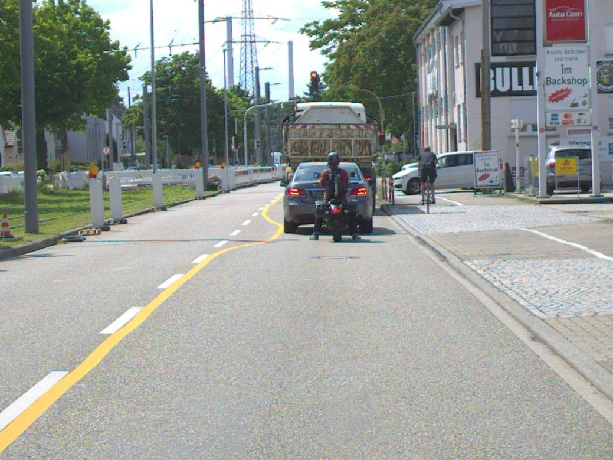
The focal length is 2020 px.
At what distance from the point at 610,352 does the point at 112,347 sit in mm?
3879

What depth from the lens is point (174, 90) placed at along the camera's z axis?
74.7m

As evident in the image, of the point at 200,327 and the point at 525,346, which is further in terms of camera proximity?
the point at 200,327

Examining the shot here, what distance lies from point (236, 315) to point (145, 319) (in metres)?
1.07

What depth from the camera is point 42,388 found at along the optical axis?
44.0ft

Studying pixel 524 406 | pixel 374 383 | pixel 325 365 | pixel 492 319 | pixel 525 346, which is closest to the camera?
pixel 524 406

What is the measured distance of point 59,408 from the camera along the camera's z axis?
40.3ft

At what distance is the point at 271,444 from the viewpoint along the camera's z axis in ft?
35.7

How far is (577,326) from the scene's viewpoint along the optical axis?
17.5 meters

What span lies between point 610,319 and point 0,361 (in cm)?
575

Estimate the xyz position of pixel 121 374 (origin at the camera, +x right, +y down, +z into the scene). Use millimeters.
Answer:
(-1291, 995, 14139)

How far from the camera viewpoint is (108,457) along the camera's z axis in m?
10.4

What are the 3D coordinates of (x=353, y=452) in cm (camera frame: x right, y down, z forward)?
(25, 115, 1051)

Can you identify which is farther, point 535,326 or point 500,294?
point 500,294

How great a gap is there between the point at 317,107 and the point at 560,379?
155 ft

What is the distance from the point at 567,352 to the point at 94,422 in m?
5.33

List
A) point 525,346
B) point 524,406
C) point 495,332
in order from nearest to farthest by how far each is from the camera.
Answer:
point 524,406 → point 525,346 → point 495,332

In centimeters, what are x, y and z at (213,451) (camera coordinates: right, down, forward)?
(-49, 115, 1059)

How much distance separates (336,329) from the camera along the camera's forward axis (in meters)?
17.8

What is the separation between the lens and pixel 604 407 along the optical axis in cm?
1259

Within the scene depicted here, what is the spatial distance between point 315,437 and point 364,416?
89 cm

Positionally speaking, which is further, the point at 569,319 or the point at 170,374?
the point at 569,319

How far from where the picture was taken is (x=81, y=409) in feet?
40.3
